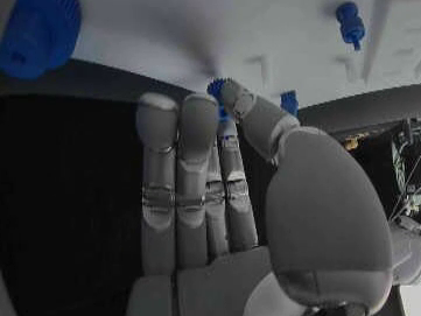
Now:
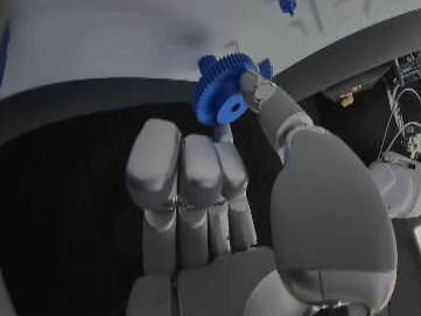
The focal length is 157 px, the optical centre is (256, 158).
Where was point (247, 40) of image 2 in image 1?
[281, 63]
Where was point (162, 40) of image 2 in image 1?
[160, 25]
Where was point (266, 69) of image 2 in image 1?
[289, 101]
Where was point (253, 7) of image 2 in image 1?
[303, 18]
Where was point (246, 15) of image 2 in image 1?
[290, 27]
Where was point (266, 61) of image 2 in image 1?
[291, 93]
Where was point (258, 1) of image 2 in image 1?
[312, 15]
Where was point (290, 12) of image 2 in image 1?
[355, 43]
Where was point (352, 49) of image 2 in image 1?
[381, 103]
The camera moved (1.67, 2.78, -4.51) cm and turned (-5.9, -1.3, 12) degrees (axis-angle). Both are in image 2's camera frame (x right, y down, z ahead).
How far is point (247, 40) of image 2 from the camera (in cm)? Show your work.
In image 1: (281, 63)
Lens distortion: too large to triangulate
Estimated depth ≈ 15.7 cm
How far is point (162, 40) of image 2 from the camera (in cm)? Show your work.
In image 1: (160, 25)
Lens distortion: too large to triangulate
Estimated depth ≈ 10.4 cm
